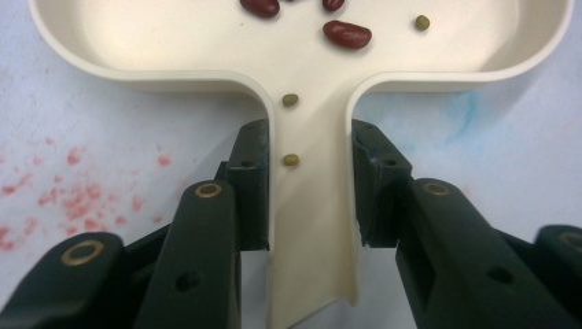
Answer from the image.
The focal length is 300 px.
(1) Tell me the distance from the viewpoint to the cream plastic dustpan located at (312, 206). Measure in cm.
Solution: 9.9
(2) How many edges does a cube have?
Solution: A cube has 12 edges.
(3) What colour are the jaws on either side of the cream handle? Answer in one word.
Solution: Black
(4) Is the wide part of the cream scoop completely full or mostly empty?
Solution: It is mostly empty, with just a few beans scattered in it.
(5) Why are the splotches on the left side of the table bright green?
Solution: They're actually red.
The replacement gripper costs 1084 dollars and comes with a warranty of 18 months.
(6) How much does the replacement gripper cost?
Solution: The replacement gripper costs 1084 dollars.
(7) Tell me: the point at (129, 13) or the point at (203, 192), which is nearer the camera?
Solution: point at (203, 192)
